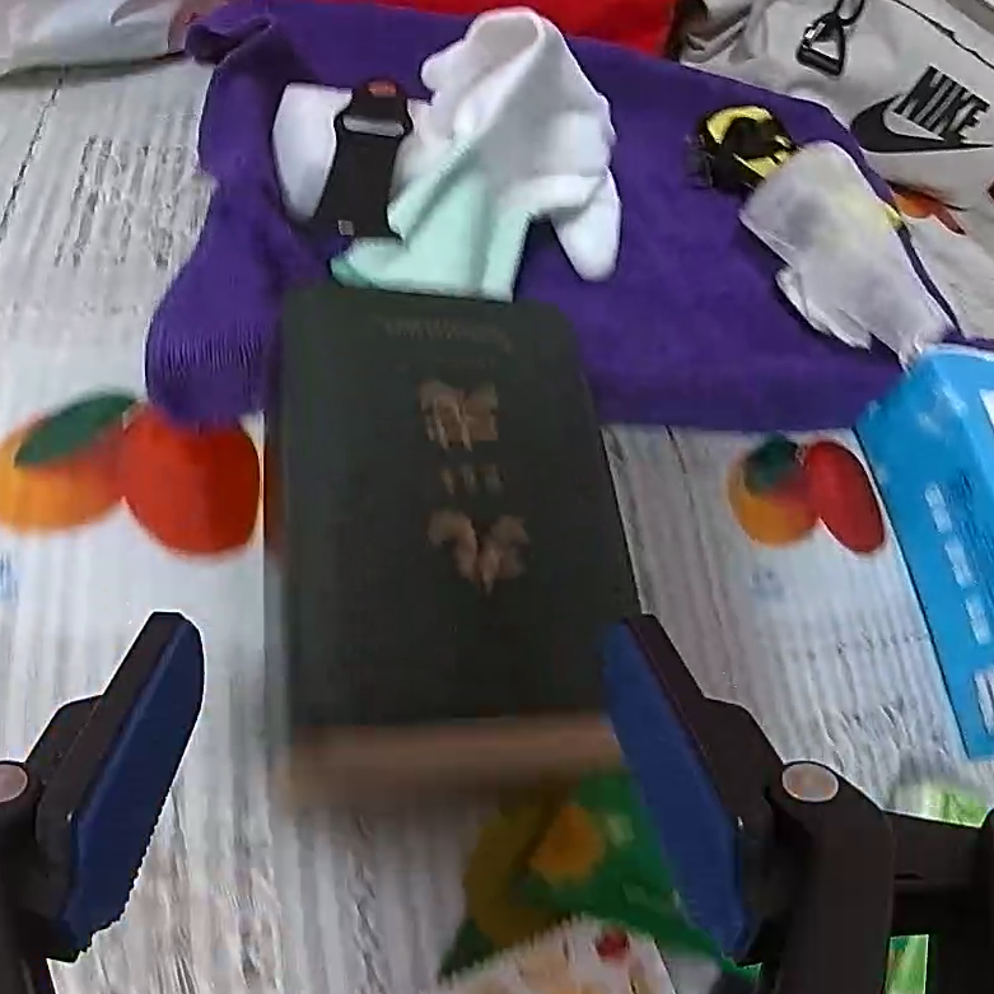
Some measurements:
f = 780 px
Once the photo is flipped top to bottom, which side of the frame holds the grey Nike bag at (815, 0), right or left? right
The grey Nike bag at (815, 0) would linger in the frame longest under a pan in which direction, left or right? right
